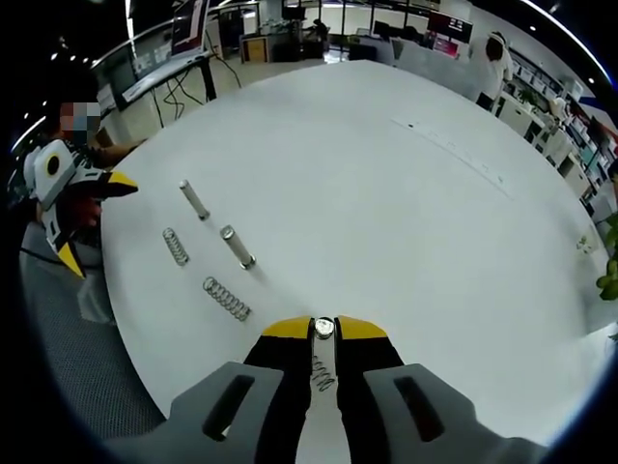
Q: How far does the camera sit from pixel x=479, y=241? Give it in cm. Digits only.
A: 21
Q: depth from camera for pixel x=455, y=352
Give it in cm. Digits only.
A: 14
Q: pixel x=186, y=285 further than 10 cm from cam
(Y/N)
A: Y
Q: Would pixel x=170, y=362 be farther from the viewpoint than pixel x=421, y=107? (Y/N)
A: N
Q: I need to know which of pixel x=353, y=228 and pixel x=334, y=134 is farther from the camera.
A: pixel x=334, y=134
Q: Quick check: how far is pixel x=170, y=362 from pixel x=421, y=107? Give it in cm. Digits only.
A: 70
